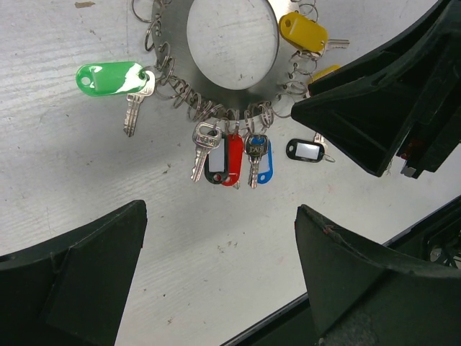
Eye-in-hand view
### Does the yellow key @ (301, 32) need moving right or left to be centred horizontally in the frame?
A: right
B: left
B: left

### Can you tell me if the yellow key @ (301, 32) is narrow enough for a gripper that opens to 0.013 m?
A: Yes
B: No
B: No

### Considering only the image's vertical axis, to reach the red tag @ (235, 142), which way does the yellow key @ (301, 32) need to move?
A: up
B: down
B: down

